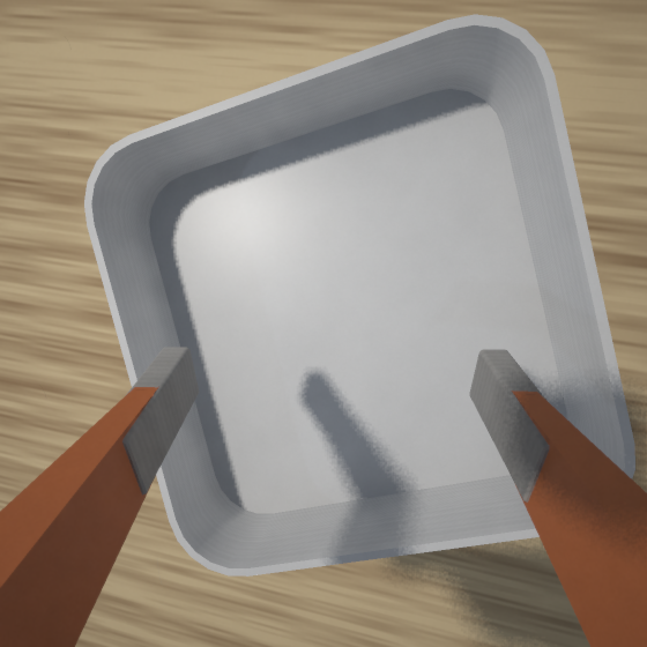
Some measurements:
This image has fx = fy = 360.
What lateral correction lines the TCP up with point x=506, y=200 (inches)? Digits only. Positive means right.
3
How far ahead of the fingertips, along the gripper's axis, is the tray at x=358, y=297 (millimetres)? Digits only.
76
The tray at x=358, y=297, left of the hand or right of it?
right
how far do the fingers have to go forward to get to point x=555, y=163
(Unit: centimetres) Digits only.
5
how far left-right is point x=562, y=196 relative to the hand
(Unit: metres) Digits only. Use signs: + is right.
0.09
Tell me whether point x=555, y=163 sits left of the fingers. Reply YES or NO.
NO
